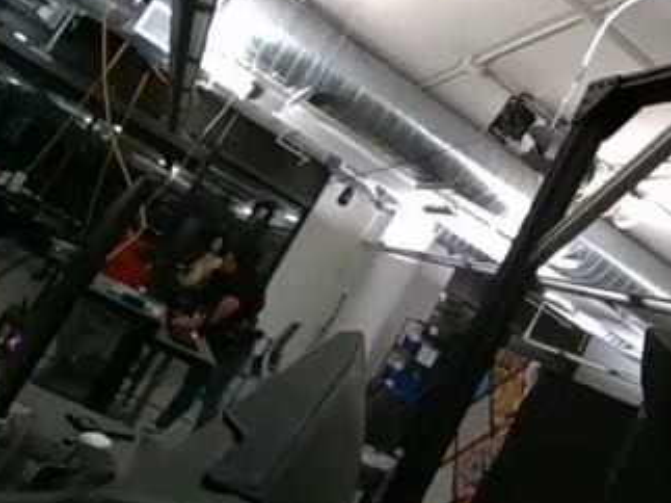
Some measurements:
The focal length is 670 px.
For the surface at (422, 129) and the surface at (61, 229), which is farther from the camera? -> the surface at (422, 129)
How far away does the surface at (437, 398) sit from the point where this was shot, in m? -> 0.79 m
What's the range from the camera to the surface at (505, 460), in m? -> 3.59 m
